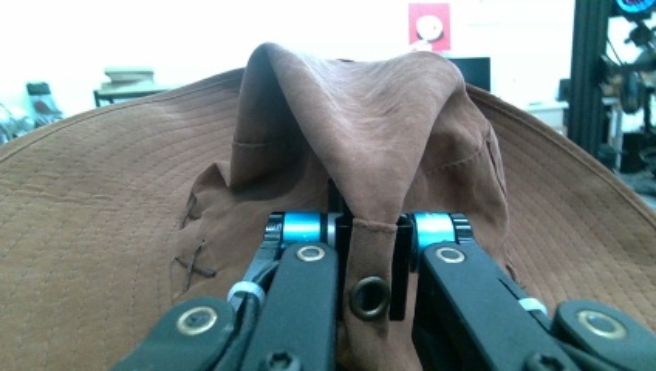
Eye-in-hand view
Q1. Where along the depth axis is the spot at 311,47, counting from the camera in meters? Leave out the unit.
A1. 3.04

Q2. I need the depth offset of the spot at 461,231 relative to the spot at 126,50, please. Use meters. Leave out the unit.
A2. -2.66

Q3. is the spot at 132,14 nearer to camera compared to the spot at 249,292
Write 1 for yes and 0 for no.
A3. 0

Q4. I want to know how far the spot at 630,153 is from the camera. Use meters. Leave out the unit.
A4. 3.13

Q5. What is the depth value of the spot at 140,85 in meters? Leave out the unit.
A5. 2.70

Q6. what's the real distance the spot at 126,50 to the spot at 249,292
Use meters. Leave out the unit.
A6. 3.35

